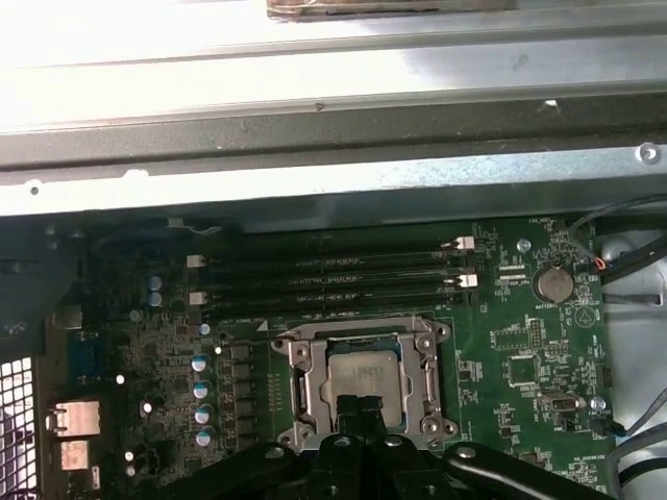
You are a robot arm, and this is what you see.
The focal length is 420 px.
> the camera and point (346,179) less than 70 mm apart?
1) No
2) Yes
1
> Work out how far point (76,398) is from the camera's viewpoint.
1) 396 mm
2) 214 mm
2
> Which one is deeper in the image, point (345,115) or point (439,52)?
1) point (345,115)
2) point (439,52)
2
